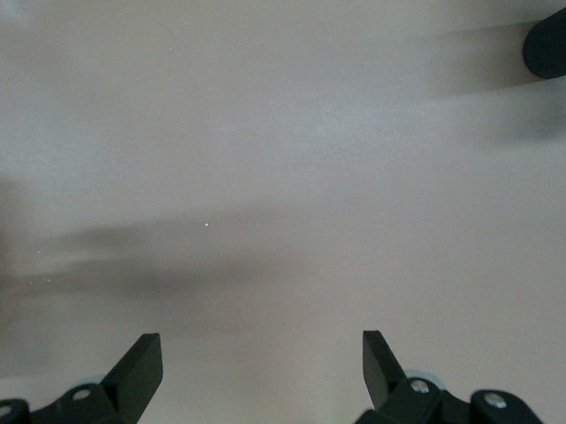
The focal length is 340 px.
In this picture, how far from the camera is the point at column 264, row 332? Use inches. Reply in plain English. 25.0 inches, roughly.
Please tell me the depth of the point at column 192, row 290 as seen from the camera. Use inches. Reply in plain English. Its depth is about 24.6 inches.
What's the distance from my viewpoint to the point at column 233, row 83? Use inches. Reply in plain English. It's about 22.3 inches away.
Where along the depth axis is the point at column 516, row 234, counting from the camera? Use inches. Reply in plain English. 23.5 inches, roughly.
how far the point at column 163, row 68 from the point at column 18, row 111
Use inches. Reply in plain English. Best guess: 10.3 inches.
